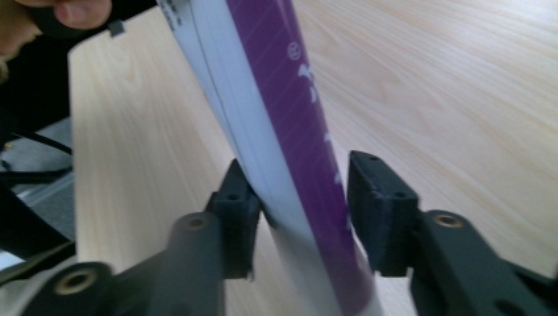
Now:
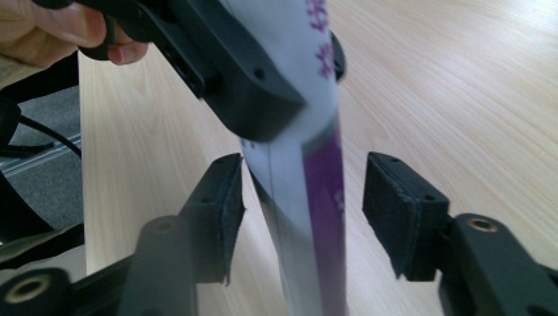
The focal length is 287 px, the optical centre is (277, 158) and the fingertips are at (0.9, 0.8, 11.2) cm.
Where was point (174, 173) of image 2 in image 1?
[171, 165]
